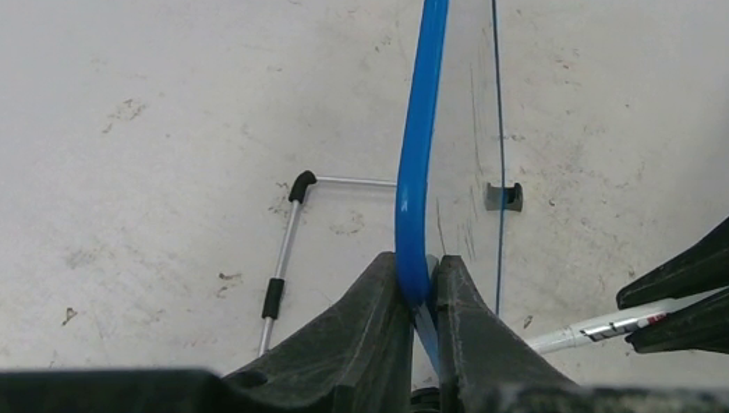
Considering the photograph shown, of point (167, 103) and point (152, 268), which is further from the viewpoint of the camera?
point (167, 103)

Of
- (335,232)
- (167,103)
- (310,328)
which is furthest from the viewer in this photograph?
(167,103)

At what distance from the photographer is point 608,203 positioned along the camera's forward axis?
1.538 ft

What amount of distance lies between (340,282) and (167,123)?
182 millimetres

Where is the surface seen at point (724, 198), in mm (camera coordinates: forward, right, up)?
(479, 307, 6)

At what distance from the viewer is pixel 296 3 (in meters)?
0.545

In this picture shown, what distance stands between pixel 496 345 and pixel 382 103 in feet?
1.398

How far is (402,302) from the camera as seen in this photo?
12.0 cm

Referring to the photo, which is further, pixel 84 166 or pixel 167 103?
pixel 167 103

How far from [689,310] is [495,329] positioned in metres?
0.173

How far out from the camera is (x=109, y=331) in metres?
0.398

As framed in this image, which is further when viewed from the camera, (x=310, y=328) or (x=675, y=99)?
(x=675, y=99)

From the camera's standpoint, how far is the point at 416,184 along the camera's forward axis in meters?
0.114

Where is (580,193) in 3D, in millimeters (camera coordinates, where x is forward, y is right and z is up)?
(471, 175, 11)

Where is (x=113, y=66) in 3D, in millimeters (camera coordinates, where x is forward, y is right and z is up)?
(497, -194, 110)

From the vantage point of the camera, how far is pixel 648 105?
522 millimetres

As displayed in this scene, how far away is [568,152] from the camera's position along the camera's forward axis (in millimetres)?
489

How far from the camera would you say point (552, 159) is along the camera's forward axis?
485 mm

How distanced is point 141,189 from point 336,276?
0.152 m

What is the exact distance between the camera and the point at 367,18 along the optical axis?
0.542 meters

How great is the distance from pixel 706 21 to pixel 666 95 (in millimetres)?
129

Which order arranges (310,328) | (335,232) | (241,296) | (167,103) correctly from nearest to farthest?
1. (310,328)
2. (241,296)
3. (335,232)
4. (167,103)

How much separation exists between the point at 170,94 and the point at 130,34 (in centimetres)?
7.1
